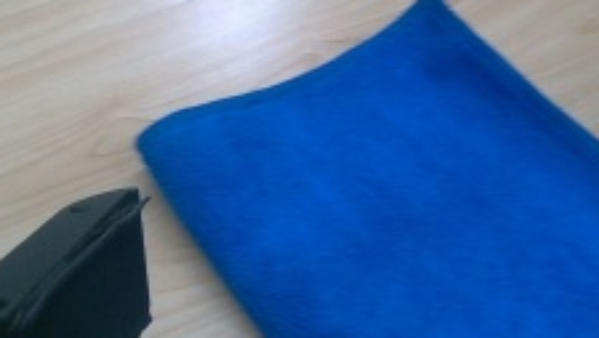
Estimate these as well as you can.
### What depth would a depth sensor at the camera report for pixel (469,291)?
Looking through the camera, pixel (469,291) is about 19 cm away.

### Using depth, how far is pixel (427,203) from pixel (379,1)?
The real-world distance between pixel (427,203) and pixel (379,1) is approximately 13 cm.

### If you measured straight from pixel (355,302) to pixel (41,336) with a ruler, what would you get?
In the real scene, pixel (355,302) and pixel (41,336) are separated by 13 cm, point to point.

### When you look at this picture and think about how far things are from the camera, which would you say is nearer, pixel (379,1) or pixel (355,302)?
From the camera's viewpoint, the closer of pixel (379,1) and pixel (355,302) is pixel (355,302).

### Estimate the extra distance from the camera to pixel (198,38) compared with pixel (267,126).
Subtracting the depth of pixel (267,126) from that of pixel (198,38) gives 4 cm.

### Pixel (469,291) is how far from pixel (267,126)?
In the real scene, pixel (267,126) and pixel (469,291) are separated by 9 cm, point to point.

